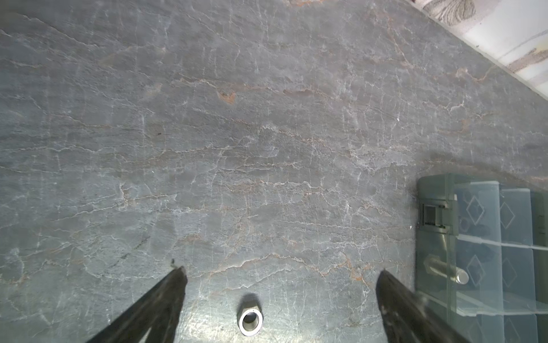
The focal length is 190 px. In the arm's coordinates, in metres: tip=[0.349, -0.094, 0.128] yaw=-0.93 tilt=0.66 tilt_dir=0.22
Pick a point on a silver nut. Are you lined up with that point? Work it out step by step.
Silver nut: at (250, 316)
Spot straight below the gripper: (245, 234)
Error right in the image ~ 0.006 m
Error up in the image ~ -0.078 m
Image right, in the arm's axes = (cos(yaw), sin(yaw)) = (cos(-0.93), sin(-0.93)) = (0.598, -0.802)
Image up, in the arm's axes = (-sin(yaw), cos(yaw)) = (0.802, 0.598)
Move = error right * image right + error up * image up = 0.006 * (0.598, -0.802) + (-0.078) * (0.802, 0.598) = (-0.059, -0.051) m
Target = tip + move = (0.349, -0.094) + (-0.059, -0.051) = (0.290, -0.145) m
Length of the move = sqrt((-0.059)**2 + (-0.051)**2) = 0.078 m
Lined up (within 0.02 m)? 0.078 >= 0.02, so no
